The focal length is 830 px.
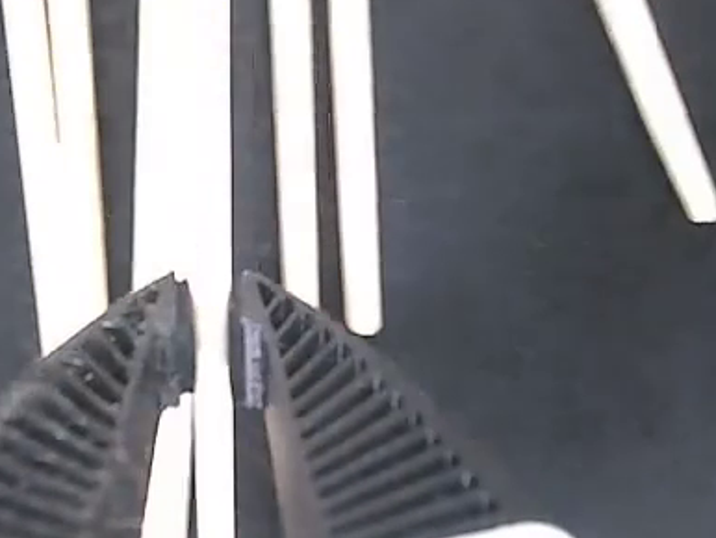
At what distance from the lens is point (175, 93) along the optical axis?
0.138m

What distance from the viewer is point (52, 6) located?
12.9cm

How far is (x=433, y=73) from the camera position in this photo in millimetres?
145

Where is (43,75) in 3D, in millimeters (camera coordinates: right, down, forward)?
(-51, -32, 132)

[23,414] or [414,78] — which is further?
[414,78]

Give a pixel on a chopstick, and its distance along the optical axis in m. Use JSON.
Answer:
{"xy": [179, 36], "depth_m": 0.136}

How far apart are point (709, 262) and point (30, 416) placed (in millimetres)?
130

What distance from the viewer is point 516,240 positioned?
0.159 metres

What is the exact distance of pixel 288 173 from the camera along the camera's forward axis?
0.481ft

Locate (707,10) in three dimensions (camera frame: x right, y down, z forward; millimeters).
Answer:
(63, -47, 152)

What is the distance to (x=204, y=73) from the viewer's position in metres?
0.138

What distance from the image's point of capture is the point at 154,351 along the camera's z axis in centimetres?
11.5

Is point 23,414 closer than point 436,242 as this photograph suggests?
Yes

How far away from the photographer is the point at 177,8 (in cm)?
13.4

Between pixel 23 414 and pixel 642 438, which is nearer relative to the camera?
pixel 23 414

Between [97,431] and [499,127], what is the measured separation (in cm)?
9.0
